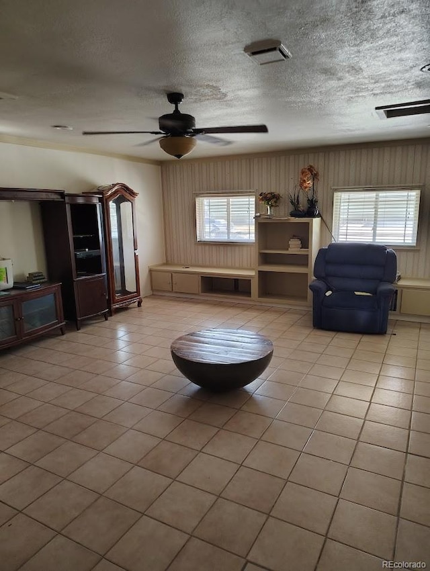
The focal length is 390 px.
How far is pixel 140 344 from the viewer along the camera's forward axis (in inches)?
183

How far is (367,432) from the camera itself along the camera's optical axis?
2.75 m

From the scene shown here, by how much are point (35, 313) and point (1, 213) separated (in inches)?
49.8

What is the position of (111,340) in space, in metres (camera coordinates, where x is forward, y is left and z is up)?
(4.78, 1.28, -0.68)

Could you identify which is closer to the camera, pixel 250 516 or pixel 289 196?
pixel 250 516

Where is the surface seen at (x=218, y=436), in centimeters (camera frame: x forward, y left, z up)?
(273, -2, -107)

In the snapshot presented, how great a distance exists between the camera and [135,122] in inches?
157

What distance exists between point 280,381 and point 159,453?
4.66 feet

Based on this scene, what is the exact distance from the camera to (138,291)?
21.0 ft

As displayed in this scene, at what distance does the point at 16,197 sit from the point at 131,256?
223 centimetres

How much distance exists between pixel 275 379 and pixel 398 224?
135 inches

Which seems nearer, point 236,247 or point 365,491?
point 365,491

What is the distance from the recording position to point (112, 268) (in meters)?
5.77

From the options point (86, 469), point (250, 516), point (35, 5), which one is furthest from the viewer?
point (86, 469)

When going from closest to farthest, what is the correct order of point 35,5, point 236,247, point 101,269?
point 35,5, point 101,269, point 236,247

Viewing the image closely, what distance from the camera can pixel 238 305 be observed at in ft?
21.1

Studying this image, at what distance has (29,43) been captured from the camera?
6.79 feet

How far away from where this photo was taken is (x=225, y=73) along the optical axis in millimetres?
2592

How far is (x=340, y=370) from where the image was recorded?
3.79 metres

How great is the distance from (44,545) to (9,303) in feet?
9.70

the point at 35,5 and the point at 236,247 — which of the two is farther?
the point at 236,247

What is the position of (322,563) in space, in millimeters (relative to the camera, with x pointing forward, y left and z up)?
(1751, -487, -1258)

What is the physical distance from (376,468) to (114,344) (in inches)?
125
